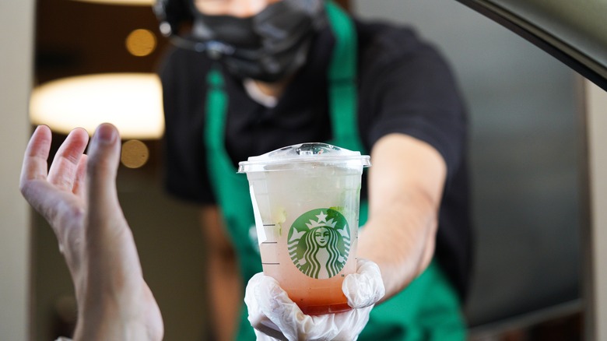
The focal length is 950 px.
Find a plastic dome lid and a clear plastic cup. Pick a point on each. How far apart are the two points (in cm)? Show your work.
Plastic dome lid: pixel (303, 158), depth ≈ 72.8 cm
Clear plastic cup: pixel (308, 219), depth ≈ 70.9 cm
Gap in the image plane ≈ 4.6 cm
Depth gap = 72.8 - 70.9 = 1.9 cm
Total distance = √(gap in the image plane² + depth gap²) = √(4.6² + 1.9²) = 5.0 cm
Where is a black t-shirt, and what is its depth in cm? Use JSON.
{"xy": [305, 117], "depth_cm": 145.3}
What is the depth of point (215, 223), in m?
1.62
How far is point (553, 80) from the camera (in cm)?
174.6
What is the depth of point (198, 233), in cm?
160.3
